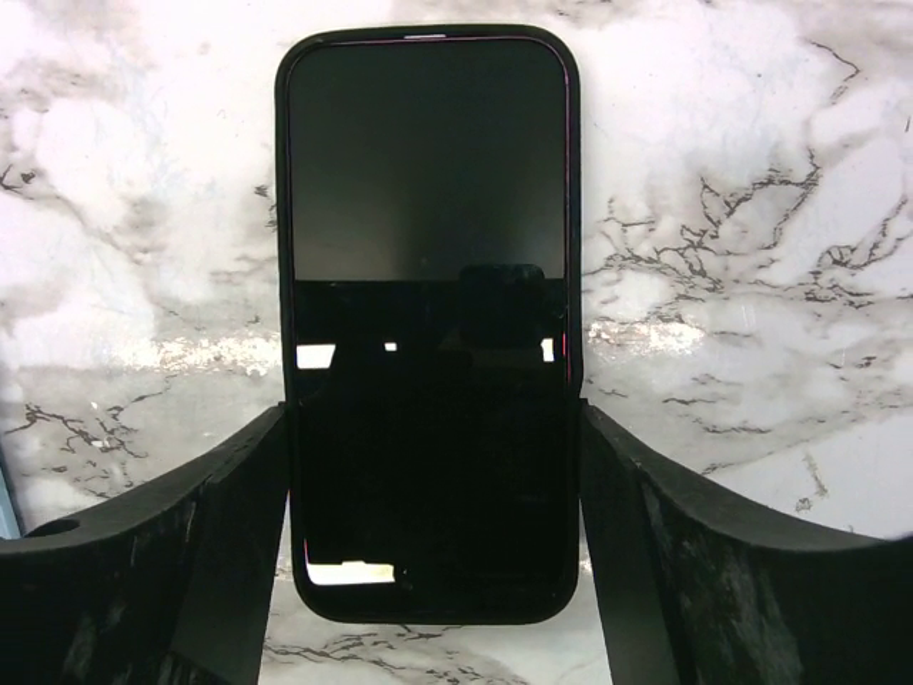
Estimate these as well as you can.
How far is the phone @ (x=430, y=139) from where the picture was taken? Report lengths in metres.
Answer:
Close to 0.144 metres.
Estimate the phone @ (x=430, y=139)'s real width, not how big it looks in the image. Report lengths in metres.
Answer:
About 0.079 metres.
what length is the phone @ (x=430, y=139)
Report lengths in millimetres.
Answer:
159 millimetres, roughly.
